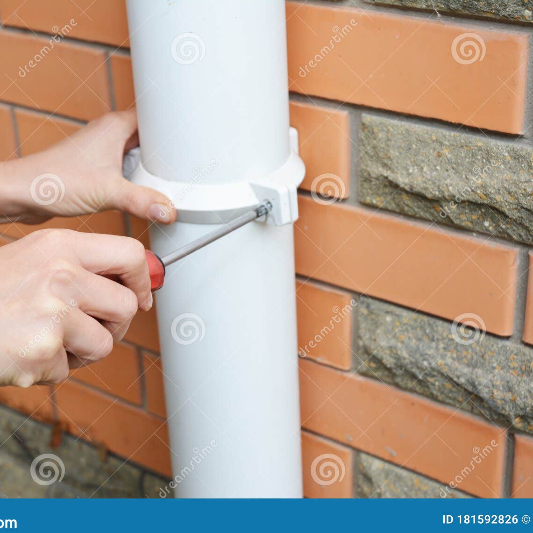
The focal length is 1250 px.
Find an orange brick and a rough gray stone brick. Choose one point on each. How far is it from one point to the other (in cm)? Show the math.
Orange brick: pixel (407, 262), depth ≈ 93.6 cm
Rough gray stone brick: pixel (395, 482), depth ≈ 101.9 cm
Difference in the image plane ≈ 17.8 cm
Depth difference = 101.9 − 93.6 = 8.3 cm
Distance = √(difference in the image plane² + depth difference²) = √(17.8² + 8.3²) = 19.6 cm
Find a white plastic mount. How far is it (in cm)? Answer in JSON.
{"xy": [229, 194], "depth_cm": 86.7}
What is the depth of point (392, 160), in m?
0.912
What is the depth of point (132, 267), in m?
0.802
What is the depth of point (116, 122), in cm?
95.8
